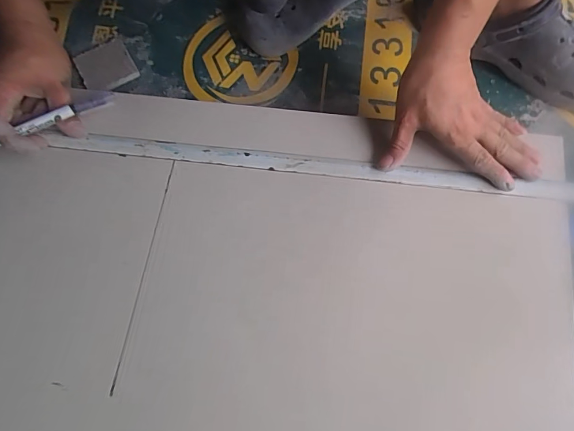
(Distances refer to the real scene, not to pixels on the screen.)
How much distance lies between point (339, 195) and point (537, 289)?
0.742 feet

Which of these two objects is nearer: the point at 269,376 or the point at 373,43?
the point at 269,376

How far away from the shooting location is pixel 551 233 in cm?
36.5

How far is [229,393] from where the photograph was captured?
39.9 centimetres

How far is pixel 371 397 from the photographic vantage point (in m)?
0.390

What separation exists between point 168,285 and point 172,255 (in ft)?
0.103

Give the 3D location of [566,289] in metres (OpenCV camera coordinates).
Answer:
(0.278, 0.074, 0.352)

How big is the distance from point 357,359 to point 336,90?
13.31 inches

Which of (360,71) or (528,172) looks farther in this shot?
(360,71)

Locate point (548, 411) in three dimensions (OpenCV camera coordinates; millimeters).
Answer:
(239, 178, 325)

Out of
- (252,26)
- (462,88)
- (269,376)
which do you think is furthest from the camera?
(252,26)

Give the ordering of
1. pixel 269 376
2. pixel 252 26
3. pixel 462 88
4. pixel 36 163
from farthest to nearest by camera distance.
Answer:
1. pixel 252 26
2. pixel 36 163
3. pixel 269 376
4. pixel 462 88

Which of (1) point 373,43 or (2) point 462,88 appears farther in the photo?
(1) point 373,43

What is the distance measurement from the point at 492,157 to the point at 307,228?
0.213 metres

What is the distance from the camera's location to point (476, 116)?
1.221ft

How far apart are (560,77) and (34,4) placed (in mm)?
603

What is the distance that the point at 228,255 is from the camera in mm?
432

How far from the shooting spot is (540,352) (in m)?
0.341

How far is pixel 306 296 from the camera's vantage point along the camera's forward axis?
0.432m

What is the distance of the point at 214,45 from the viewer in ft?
1.838

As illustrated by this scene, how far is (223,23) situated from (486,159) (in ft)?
1.374

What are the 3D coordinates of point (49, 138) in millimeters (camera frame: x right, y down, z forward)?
(-269, -89, 470)

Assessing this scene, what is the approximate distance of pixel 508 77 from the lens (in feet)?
1.551
